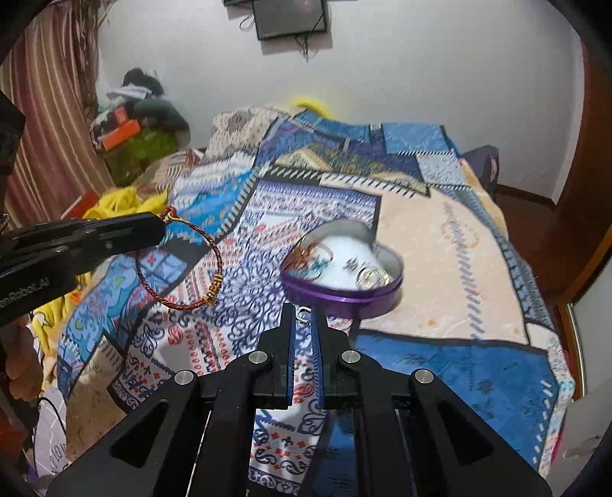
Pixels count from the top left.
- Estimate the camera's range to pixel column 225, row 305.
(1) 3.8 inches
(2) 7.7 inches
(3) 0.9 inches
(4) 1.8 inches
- (2) 7.7 inches
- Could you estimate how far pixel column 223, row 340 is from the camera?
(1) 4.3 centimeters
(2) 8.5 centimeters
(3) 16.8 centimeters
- (3) 16.8 centimeters
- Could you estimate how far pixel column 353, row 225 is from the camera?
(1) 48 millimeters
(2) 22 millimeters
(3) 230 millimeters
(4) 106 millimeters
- (3) 230 millimeters
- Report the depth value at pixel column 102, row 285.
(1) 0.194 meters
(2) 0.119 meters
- (1) 0.194 meters
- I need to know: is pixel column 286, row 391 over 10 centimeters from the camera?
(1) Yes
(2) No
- (2) No
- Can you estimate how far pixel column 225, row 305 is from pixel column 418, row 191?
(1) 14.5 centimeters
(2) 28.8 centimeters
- (2) 28.8 centimeters
